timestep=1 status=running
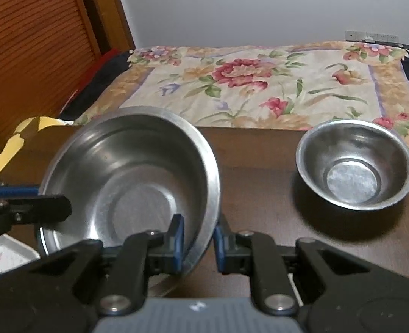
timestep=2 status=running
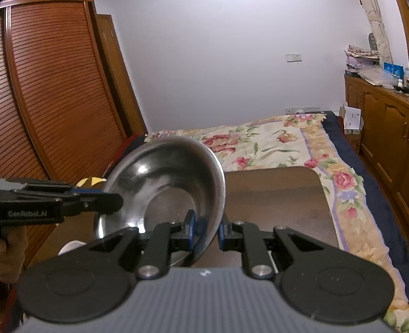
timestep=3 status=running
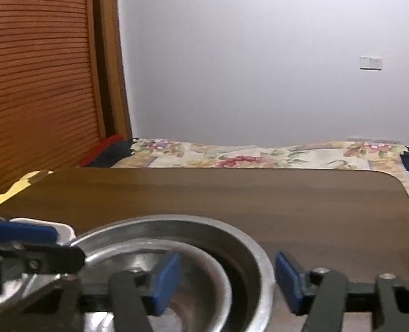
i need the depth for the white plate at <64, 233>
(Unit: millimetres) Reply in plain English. The photo places the white plate at <64, 233> at a depth of 298 mm.
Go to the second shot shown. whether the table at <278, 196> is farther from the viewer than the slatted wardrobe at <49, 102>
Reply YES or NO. NO
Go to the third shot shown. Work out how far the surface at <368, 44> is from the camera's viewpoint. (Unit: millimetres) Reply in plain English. In camera coordinates, the surface at <368, 44> has a depth of 1793 mm.
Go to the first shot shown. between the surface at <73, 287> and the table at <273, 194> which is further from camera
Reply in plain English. Looking at the surface at <73, 287> and the table at <273, 194>, the one further back is the table at <273, 194>.
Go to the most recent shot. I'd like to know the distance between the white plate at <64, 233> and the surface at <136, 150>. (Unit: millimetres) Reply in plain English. The vector from the white plate at <64, 233> to the surface at <136, 150> has a length of 1327 mm.
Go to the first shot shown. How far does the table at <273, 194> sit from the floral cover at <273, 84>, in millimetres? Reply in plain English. The distance separating the floral cover at <273, 84> and the table at <273, 194> is roughly 801 mm.
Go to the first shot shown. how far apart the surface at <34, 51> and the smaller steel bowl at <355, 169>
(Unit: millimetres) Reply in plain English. Between the surface at <34, 51> and the smaller steel bowl at <355, 169>, the distance is 1197 mm.
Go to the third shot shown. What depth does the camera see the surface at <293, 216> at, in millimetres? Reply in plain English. Relative to the camera, the surface at <293, 216> sits at a depth of 337 mm.
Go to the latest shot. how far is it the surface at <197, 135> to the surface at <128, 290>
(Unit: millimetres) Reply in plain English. The segment joining the surface at <197, 135> and the surface at <128, 290> has a length of 2418 mm.
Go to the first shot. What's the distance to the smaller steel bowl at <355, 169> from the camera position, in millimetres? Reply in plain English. The smaller steel bowl at <355, 169> lies at roughly 291 mm from the camera.
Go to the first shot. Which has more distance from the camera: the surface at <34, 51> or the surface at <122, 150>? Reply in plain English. Out of the surface at <122, 150> and the surface at <34, 51>, the one further from the camera is the surface at <34, 51>.
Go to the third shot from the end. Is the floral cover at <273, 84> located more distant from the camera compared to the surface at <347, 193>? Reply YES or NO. YES
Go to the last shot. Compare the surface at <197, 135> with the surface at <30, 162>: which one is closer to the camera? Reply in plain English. Looking at the surface at <197, 135> and the surface at <30, 162>, the camera sits closer to the surface at <30, 162>.
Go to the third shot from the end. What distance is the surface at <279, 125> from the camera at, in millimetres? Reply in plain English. The depth of the surface at <279, 125> is 832 mm.
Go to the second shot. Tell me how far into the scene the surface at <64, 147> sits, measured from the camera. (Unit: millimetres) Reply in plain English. The surface at <64, 147> sits 911 mm from the camera.
